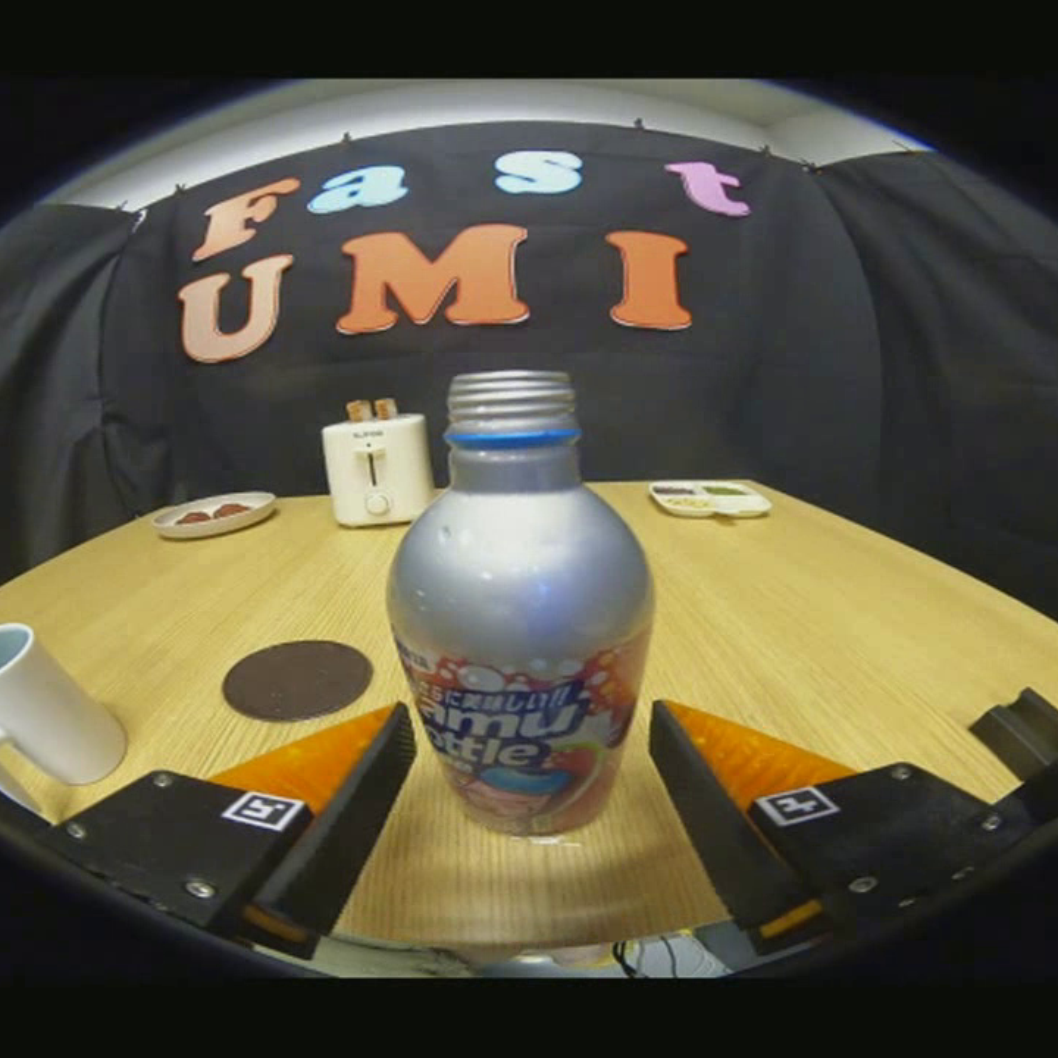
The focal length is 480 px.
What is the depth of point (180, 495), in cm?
79.0
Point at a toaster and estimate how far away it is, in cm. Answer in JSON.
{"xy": [376, 468], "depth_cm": 56.3}
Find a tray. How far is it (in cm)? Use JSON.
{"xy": [710, 500], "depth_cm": 61.9}
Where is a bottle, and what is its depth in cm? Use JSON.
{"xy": [520, 617], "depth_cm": 9.5}
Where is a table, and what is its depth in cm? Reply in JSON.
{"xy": [857, 617], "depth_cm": 29.8}
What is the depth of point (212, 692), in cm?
24.3
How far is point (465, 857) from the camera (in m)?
0.144
